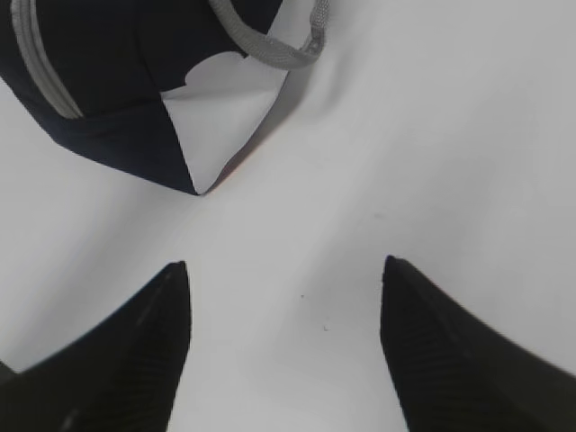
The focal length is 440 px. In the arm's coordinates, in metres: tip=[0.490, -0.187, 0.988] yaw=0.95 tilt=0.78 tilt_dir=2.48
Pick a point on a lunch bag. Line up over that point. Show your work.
Lunch bag: pixel (108, 89)
Spot straight below the gripper: (269, 336)
Offset right in the picture ≈ -0.095 m
Offset up in the picture ≈ 0.131 m
Picture right, in the arm's axes = (cos(yaw), sin(yaw)) = (cos(0.95), sin(0.95)) = (0.582, 0.813)
Picture up, in the arm's axes = (-sin(yaw), cos(yaw)) = (-0.813, 0.582)
Move = offset right * picture right + offset up * picture up = -0.095 * (0.582, 0.813) + 0.131 * (-0.813, 0.582) = (-0.162, -0.001) m
Target = tip + move = (0.490, -0.187) + (-0.162, -0.001) = (0.328, -0.188) m
Length of the move = sqrt((-0.162)^2 + (-0.001)^2) = 0.162 m
Already lined up (within 0.02 m)? 0.162 >= 0.02, so no
